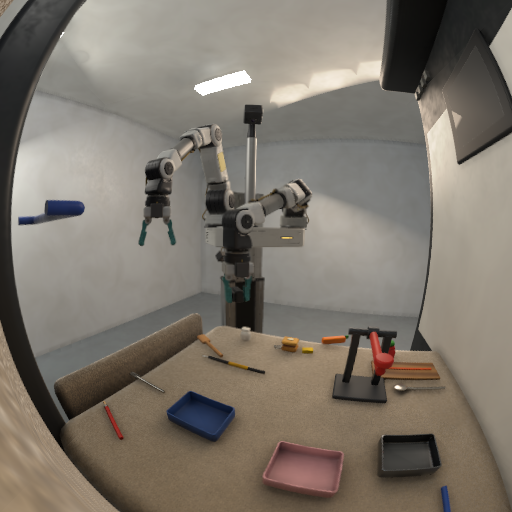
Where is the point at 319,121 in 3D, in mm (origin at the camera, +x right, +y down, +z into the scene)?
(787, -1668, 2346)

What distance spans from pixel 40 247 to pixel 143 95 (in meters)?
1.784

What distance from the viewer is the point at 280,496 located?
0.648 feet

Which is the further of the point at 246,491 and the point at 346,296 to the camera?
the point at 346,296

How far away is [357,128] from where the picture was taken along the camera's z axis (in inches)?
93.23

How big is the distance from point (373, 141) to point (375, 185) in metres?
0.671

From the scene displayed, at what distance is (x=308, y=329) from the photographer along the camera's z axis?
2518mm

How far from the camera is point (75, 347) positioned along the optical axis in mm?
1615

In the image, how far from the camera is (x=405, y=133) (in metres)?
2.172

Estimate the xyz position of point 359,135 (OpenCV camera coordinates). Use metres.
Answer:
(1.443, -1.680, 2.569)

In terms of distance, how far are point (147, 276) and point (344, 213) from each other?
9.309 ft

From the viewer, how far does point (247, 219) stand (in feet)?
1.726

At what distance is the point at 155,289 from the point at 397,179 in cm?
373.9

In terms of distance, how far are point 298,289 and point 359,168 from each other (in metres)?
1.996

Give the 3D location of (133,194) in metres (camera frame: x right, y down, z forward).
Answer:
(-1.518, -0.762, 2.409)

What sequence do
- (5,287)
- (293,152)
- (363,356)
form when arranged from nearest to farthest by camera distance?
(5,287) < (363,356) < (293,152)

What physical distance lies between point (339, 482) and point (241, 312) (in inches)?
39.24

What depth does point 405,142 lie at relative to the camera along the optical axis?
2.421 m

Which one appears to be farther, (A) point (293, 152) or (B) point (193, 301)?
(B) point (193, 301)

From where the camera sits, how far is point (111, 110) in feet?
5.846

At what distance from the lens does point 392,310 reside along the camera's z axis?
2.772 m

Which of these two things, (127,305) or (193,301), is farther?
(193,301)

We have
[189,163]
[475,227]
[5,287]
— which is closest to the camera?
[5,287]
